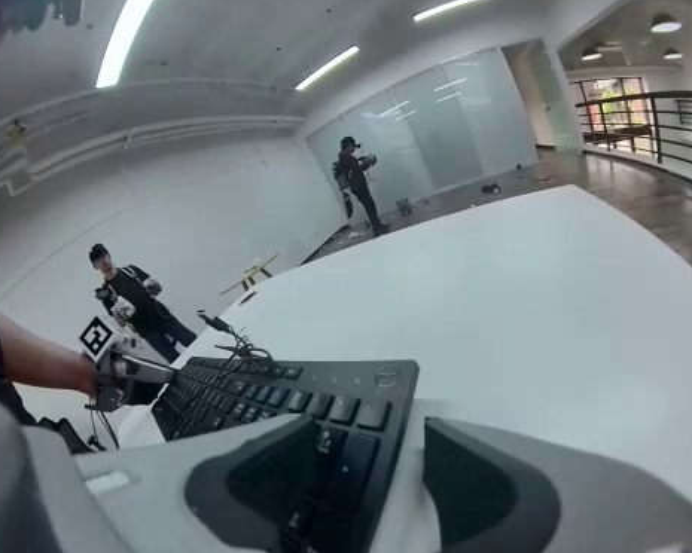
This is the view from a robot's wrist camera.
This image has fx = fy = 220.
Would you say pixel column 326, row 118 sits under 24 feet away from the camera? Yes
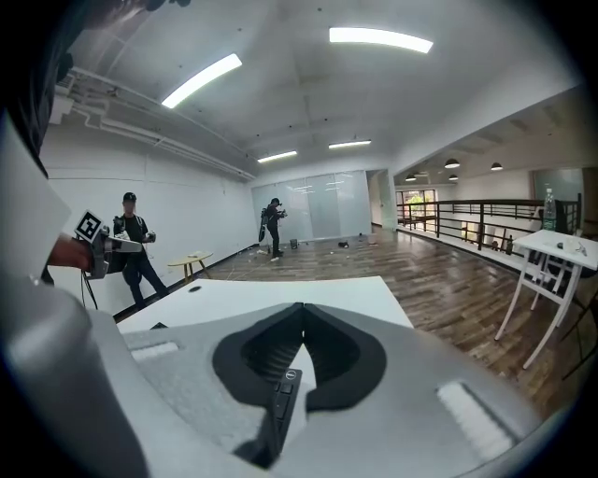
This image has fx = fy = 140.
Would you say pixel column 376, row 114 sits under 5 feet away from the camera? No
